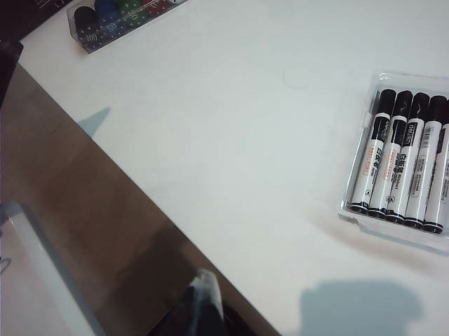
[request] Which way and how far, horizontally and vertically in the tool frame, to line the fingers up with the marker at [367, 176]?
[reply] Right: 14.1cm, down: 9.1cm
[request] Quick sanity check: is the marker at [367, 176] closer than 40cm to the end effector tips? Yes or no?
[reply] Yes
